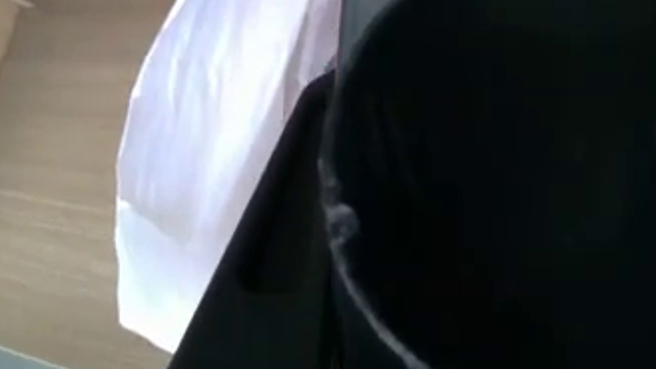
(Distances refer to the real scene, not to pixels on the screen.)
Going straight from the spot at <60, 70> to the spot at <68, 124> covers 2.6 inches.
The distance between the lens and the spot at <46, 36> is 27.3 inches.
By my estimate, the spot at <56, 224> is 23.9 inches from the camera.
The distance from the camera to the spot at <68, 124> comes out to 25.2 inches.
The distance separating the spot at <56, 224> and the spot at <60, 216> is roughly 0.3 inches.
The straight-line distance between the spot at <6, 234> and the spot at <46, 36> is 8.1 inches.
